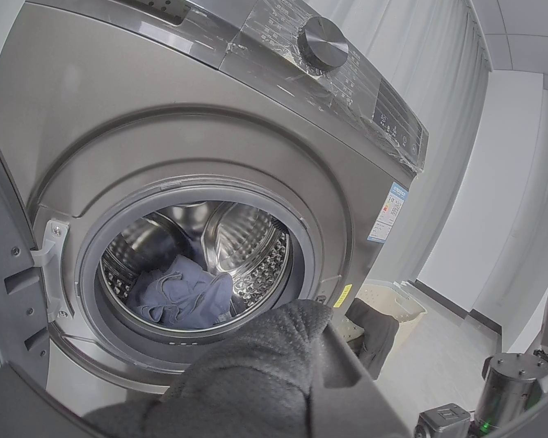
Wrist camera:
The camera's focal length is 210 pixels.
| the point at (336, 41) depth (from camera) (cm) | 17.1 |
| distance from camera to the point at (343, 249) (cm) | 34.3 |
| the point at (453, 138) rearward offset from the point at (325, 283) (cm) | 107.0 |
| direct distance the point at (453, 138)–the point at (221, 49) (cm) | 216.4 |
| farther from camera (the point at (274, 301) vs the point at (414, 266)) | point at (414, 266) |
